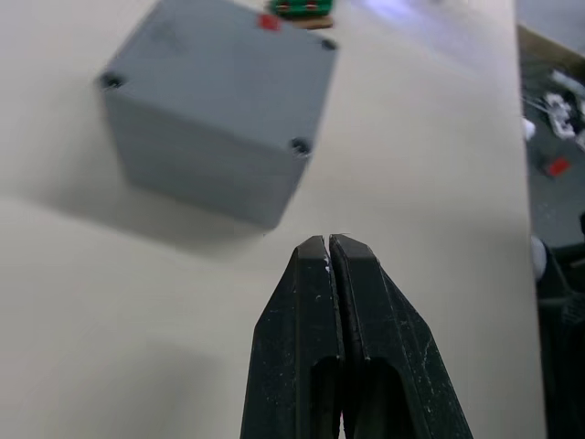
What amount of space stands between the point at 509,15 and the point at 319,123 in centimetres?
38.9

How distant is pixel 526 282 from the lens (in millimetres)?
217

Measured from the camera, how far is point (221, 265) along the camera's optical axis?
166 mm

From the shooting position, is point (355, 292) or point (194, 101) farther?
point (194, 101)

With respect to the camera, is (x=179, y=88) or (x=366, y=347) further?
(x=179, y=88)

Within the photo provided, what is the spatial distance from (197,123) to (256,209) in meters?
0.054

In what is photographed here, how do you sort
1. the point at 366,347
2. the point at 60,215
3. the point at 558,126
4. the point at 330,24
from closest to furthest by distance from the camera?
the point at 366,347 → the point at 60,215 → the point at 330,24 → the point at 558,126

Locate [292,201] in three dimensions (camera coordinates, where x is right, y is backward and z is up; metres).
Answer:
(0.000, -0.193, 0.009)

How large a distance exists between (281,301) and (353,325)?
0.014m

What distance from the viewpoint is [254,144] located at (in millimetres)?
127

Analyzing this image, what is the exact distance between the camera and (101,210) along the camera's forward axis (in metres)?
0.166

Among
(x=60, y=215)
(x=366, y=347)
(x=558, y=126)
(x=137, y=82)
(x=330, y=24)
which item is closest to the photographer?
(x=366, y=347)

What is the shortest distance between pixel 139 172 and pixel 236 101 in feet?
0.190

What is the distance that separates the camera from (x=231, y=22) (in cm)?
15.4

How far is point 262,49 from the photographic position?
152 millimetres

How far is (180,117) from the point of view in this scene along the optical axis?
12.3 cm

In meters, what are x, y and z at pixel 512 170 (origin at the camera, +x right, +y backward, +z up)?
(0.164, -0.265, 0.036)

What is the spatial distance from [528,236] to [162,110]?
0.781ft

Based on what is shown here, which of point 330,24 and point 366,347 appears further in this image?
point 330,24

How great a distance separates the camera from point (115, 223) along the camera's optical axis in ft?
0.539

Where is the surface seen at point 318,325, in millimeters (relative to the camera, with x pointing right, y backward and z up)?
(5, -62, -18)

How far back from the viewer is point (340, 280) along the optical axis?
0.244 ft
